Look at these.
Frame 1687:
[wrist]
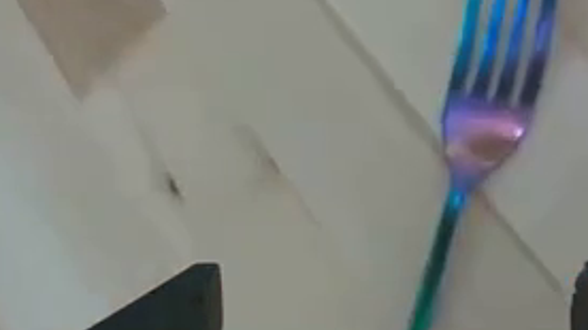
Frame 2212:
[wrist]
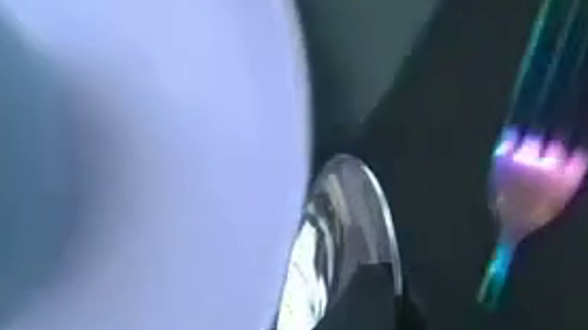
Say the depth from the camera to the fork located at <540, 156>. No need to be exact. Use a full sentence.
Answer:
The fork located at <540, 156> has a depth from the camera of 18 cm.
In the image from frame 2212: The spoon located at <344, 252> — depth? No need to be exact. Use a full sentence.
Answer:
The spoon located at <344, 252> is at a depth of 12 cm.
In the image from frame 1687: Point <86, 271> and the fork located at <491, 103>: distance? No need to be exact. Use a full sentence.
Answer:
distance from point <86, 271> to the fork located at <491, 103> is roughly 15 cm
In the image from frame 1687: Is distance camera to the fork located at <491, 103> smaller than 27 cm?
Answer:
Yes.
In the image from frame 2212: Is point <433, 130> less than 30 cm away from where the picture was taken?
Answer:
Yes.
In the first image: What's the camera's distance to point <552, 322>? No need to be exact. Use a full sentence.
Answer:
The distance between the lens and point <552, 322> is 18 cm.
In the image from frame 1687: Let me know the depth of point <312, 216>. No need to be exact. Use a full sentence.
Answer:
From the lens, point <312, 216> is about 21 cm away.
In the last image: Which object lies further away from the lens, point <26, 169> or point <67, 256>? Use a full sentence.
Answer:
Between point <26, 169> and point <67, 256>, the object deeper in the scene is point <67, 256>.
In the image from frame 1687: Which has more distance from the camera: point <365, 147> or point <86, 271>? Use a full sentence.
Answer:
When point <86, 271> and point <365, 147> are compared by camera distance, the farther is point <86, 271>.
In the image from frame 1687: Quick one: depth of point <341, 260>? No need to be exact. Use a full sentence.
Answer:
The scene depth at point <341, 260> is 21 cm.
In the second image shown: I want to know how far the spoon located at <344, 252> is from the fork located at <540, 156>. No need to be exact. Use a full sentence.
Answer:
Between the spoon located at <344, 252> and the fork located at <540, 156>, the distance is 9 cm.
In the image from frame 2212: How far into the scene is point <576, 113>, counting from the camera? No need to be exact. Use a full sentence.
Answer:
The z-distance from the camera to point <576, 113> is 18 cm.
